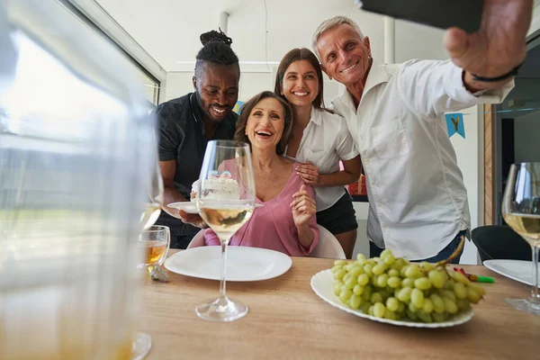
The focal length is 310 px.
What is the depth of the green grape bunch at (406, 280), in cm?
47.2
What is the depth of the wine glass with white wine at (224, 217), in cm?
52.6
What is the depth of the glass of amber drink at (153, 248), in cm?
69.1
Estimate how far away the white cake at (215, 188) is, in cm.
52.9
